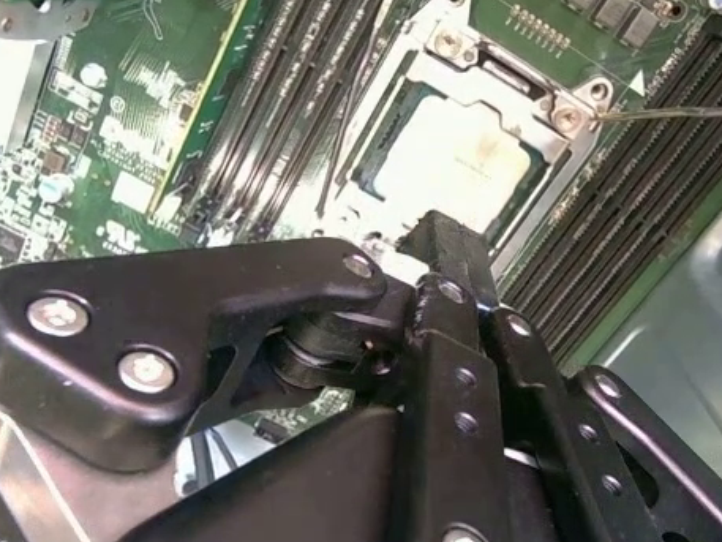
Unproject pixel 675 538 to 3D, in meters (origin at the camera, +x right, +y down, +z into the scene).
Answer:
(0.051, 0.044, 0.097)

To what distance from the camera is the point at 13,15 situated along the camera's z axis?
15.6 centimetres

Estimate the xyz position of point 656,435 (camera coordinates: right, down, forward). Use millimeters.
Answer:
(53, 29, 107)

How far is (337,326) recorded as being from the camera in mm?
107

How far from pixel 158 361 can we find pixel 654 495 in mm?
82

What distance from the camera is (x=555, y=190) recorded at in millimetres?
220

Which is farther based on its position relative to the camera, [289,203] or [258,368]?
[289,203]

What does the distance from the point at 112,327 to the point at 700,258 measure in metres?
0.213

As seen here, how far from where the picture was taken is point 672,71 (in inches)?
7.93

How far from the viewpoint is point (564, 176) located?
218 millimetres

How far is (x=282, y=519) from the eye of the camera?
0.214 feet

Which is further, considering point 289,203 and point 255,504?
point 289,203

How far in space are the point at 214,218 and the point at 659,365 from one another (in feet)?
0.546

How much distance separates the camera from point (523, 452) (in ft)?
0.308

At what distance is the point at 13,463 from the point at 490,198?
6.94 inches

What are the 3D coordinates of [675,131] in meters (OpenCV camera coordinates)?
(0.107, -0.047, 0.206)

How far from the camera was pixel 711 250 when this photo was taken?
0.219 meters

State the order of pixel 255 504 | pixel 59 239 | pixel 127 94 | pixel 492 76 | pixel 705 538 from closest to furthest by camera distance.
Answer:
pixel 255 504
pixel 705 538
pixel 492 76
pixel 127 94
pixel 59 239

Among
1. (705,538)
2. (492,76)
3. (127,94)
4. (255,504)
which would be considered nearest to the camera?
(255,504)

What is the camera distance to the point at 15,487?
7.0cm

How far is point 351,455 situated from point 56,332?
0.037 meters

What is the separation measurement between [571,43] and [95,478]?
0.191 m
